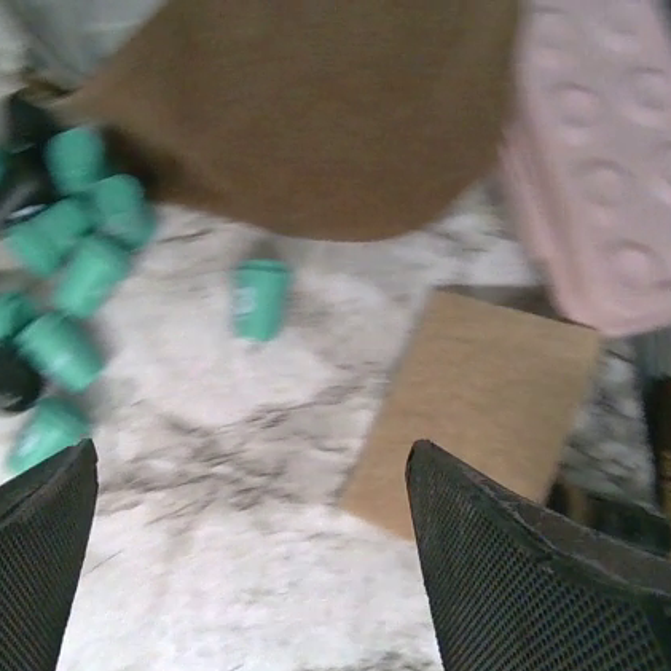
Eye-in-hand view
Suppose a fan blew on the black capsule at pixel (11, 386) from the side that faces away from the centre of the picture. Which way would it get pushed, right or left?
Right.
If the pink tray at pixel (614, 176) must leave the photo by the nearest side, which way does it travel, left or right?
Right.
